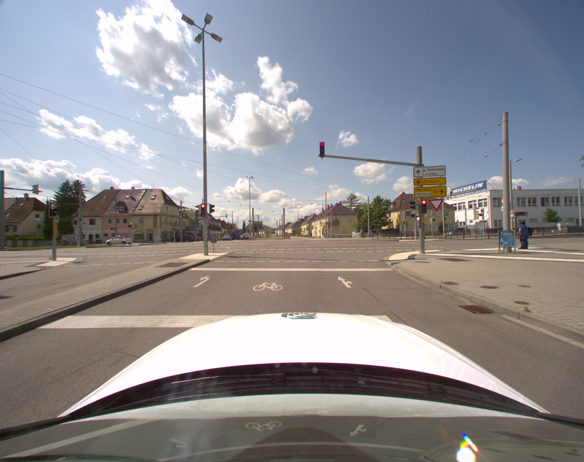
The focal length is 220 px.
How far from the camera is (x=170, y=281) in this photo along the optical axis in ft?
21.7

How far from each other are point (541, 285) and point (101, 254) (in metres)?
24.2

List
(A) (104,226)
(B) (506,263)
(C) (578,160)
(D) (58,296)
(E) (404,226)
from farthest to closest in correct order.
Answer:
(A) (104,226) → (E) (404,226) → (C) (578,160) → (B) (506,263) → (D) (58,296)

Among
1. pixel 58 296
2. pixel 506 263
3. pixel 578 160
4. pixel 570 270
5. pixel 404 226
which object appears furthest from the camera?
pixel 404 226

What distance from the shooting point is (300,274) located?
302 inches

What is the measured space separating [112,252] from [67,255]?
2.69 m

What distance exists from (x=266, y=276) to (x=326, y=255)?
20.8 feet

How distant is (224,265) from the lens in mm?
9598

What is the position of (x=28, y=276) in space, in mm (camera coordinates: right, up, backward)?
(-10576, -1808, -8636)

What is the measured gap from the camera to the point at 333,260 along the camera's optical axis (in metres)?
11.3

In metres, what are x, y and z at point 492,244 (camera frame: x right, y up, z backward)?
(15.89, -1.22, -17.69)

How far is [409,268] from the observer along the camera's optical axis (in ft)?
27.0

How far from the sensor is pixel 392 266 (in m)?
9.20

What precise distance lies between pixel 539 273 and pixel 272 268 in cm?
858

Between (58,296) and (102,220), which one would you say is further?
(102,220)

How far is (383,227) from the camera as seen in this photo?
56.6m

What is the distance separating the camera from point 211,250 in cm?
1703

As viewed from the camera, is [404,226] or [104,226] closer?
[404,226]

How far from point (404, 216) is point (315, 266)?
4545 centimetres

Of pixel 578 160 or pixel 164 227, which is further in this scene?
pixel 164 227

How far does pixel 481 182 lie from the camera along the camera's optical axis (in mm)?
52764

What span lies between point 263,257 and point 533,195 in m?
69.9

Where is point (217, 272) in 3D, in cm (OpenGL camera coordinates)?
(-285, -155, -795)
